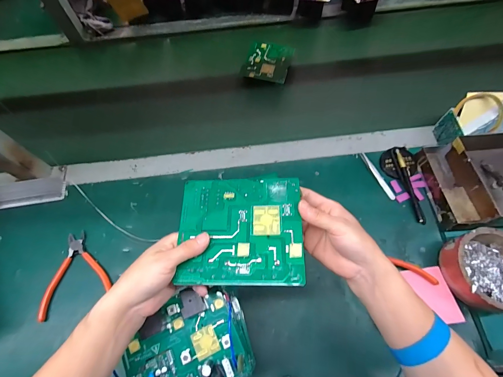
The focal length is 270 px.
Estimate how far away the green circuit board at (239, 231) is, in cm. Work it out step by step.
Edges: (178, 231), (303, 231)
Real size parallel to the image plane: about 13.3 cm
Apparent size = 303 - 178 = 125 px
Depth = focal length * real size / apparent size = 270 * 13.3 / 125 = 28.7 cm
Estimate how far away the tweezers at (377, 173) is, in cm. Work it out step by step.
Edges: (361, 152), (394, 200)
Real size parallel to the image plane: about 11.6 cm
Apparent size = sqrt((394 - 361)^2 + (200 - 152)^2) = 58 px
Depth = focal length * real size / apparent size = 270 * 11.6 / 58 = 54.0 cm
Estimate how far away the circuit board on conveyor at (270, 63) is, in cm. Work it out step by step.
Edges: (246, 58), (289, 66)
Real size parallel to the image plane: about 10.8 cm
Apparent size = sqrt((289 - 246)^2 + (66 - 58)^2) = 44 px
Depth = focal length * real size / apparent size = 270 * 10.8 / 44 = 66.3 cm
